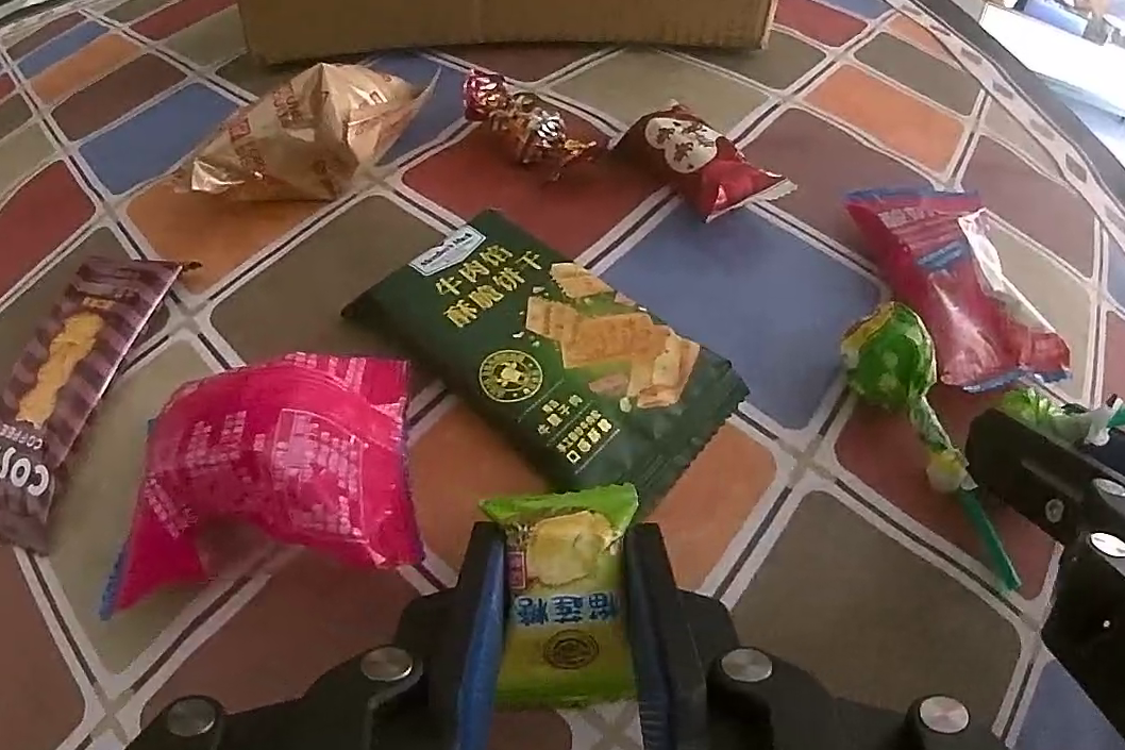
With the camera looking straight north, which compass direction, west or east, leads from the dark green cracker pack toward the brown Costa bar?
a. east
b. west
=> b. west
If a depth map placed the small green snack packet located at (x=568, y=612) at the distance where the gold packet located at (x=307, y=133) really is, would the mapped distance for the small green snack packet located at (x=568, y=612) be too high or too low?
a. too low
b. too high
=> b. too high
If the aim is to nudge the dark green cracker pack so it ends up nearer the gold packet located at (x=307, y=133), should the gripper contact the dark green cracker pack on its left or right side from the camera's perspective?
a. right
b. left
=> a. right
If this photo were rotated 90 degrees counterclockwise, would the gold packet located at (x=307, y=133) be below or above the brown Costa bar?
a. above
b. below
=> a. above
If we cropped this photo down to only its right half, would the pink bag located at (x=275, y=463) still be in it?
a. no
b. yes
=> a. no
